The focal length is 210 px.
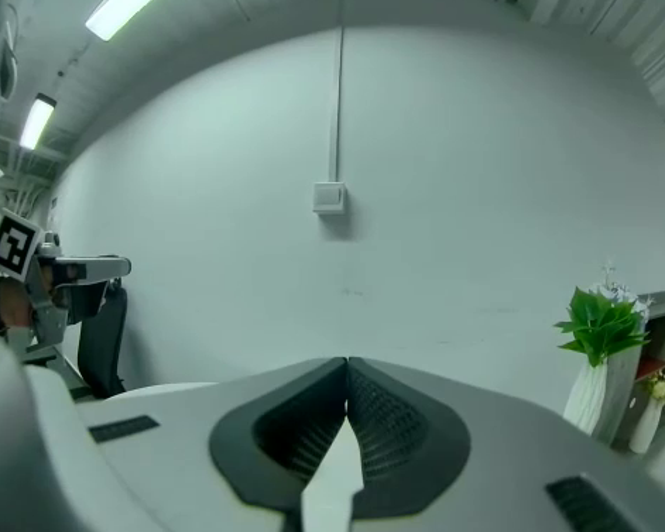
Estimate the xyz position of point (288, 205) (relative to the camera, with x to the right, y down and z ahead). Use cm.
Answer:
(-13.8, -18.8, 64.8)

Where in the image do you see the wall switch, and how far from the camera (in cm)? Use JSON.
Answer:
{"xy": [328, 198], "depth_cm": 57.0}

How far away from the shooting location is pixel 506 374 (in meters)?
0.471

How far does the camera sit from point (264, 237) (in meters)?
0.667

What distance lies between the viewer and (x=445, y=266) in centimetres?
52.9

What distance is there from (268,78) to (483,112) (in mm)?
833

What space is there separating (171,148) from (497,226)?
53.69 inches

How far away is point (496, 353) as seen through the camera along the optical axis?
1.585 ft

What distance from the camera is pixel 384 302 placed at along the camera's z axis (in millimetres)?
570

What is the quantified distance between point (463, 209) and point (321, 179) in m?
0.428

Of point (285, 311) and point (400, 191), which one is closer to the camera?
point (400, 191)

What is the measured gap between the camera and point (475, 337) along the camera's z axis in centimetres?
50.2

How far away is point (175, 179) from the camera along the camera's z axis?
0.799 metres

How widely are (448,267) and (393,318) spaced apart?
0.206 meters

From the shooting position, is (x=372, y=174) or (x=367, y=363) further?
(x=372, y=174)

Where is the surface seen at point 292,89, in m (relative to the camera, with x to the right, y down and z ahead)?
(-0.164, -0.663, 0.665)

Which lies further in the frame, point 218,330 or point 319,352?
point 218,330

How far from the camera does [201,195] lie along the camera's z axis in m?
0.749
